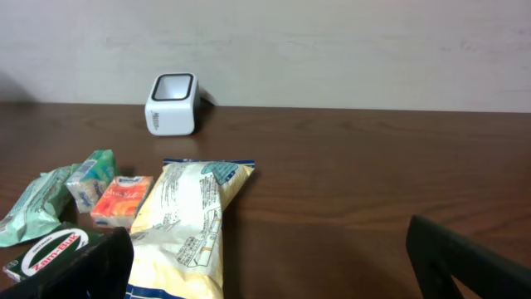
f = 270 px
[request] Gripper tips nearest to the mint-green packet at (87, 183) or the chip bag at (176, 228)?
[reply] the chip bag
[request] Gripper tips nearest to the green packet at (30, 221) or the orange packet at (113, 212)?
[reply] the orange packet
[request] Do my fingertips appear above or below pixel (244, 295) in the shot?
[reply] above
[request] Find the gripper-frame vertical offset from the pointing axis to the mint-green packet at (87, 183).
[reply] down: 0.100 m
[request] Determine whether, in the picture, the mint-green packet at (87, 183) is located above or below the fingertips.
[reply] above
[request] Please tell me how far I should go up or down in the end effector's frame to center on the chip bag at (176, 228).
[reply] down: 0.110 m
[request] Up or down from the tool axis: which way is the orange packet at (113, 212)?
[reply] down
